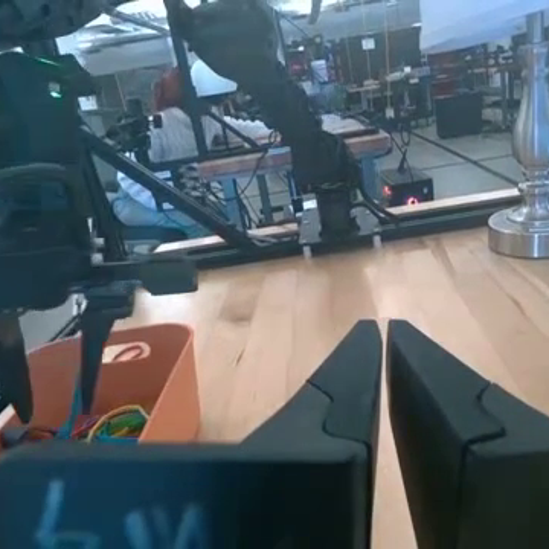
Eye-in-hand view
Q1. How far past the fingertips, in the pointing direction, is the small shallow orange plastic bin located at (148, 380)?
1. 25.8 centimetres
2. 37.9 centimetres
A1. 1.

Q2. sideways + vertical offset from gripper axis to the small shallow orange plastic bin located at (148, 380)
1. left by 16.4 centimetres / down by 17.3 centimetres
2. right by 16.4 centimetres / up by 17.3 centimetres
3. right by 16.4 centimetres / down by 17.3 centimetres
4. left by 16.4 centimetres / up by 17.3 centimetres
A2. 1.

